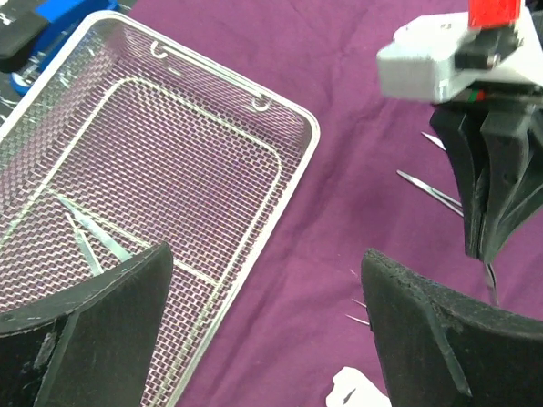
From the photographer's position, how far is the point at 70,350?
7.5 centimetres

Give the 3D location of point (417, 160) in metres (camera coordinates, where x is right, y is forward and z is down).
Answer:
(0.168, 0.413, -0.049)

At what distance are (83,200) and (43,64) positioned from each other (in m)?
0.156

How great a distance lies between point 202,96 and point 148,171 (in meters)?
0.102

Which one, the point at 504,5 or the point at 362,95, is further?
the point at 362,95

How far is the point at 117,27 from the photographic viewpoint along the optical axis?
352 millimetres

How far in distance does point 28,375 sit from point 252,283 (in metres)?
0.305

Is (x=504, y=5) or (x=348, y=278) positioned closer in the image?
(x=504, y=5)

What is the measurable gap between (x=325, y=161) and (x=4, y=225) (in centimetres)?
33.7

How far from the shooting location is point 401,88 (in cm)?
18.5

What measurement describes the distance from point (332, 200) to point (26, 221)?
31.4 cm

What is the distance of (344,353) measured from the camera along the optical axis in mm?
354

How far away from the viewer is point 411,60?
17.1 centimetres

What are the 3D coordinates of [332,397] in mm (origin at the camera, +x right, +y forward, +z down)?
(59, 336, 186)

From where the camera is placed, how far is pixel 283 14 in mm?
440

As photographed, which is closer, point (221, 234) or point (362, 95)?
point (221, 234)

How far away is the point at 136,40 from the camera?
36.0 cm

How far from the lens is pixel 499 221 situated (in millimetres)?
239

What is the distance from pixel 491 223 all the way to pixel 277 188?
20.6 cm

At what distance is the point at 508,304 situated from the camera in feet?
1.255

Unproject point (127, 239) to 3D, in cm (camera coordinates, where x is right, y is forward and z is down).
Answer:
(-14.6, 36.0, 3.6)

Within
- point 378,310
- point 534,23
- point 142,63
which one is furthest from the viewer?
point 142,63

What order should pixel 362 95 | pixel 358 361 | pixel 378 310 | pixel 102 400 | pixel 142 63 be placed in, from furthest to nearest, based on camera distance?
pixel 362 95, pixel 142 63, pixel 358 361, pixel 378 310, pixel 102 400
